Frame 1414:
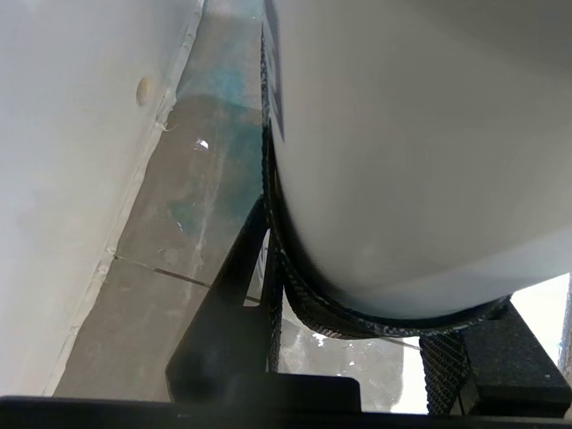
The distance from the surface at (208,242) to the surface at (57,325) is 0.095 m.
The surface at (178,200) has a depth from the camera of 0.252 m.
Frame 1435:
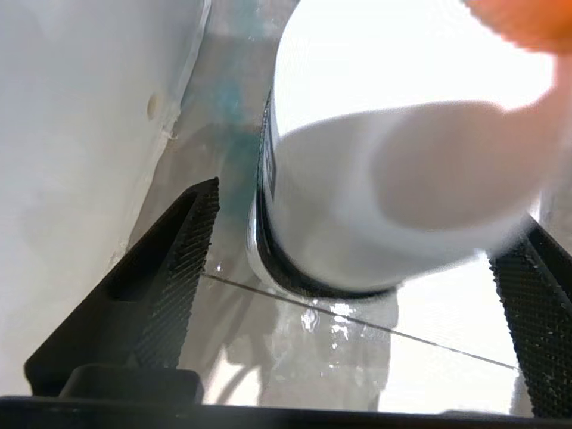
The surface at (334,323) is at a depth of 0.278 m.
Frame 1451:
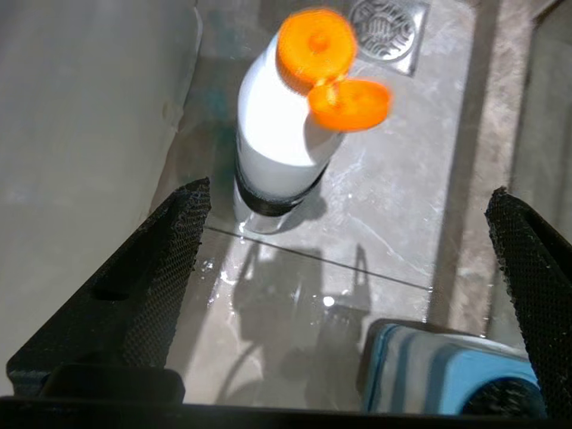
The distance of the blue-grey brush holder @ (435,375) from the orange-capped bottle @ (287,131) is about 0.187 m.
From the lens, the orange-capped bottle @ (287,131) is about 0.174 m away.
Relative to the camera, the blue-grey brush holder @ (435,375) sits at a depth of 0.243 m.
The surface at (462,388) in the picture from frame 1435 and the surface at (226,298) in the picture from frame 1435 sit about 0.187 m from each other.
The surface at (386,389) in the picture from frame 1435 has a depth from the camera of 0.273 m.
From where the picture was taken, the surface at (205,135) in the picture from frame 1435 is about 0.293 m away.
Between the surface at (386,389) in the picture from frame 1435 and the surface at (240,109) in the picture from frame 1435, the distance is 0.235 m.
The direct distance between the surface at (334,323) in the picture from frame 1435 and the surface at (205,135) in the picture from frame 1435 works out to 0.169 m.
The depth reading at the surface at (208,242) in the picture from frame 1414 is 0.248 m.
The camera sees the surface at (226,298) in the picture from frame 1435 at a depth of 0.275 m.
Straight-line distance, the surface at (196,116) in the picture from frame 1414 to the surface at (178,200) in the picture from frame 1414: 0.058 m.
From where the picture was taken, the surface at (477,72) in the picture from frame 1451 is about 0.432 m away.
